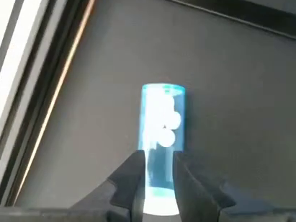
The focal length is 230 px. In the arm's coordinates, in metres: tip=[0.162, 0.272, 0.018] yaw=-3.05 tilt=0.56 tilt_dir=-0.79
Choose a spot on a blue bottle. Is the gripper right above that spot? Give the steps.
Blue bottle: pixel (161, 128)
Spot straight below the gripper: (161, 163)
Offset right in the picture ≈ 0.000 m
Offset up in the picture ≈ 0.017 m
Picture right, in the arm's axes = (cos(yaw), sin(yaw)) = (cos(-3.05), sin(-3.05)) = (-0.996, -0.091)
Picture up, in the arm's axes = (-sin(yaw), cos(yaw)) = (0.091, -0.996)
Move = offset right * picture right + offset up * picture up = 0.000 * (-0.996, -0.091) + 0.017 * (0.091, -0.996) = (0.002, -0.017) m
Goal = tip + move = (0.162, 0.272) + (0.002, -0.017) = (0.164, 0.255) m
Distance to move = sqrt(0.002^2 + (-0.017)^2) = 0.017 m
Lined up (within 0.02 m)? 0.017 < 0.02, so yes
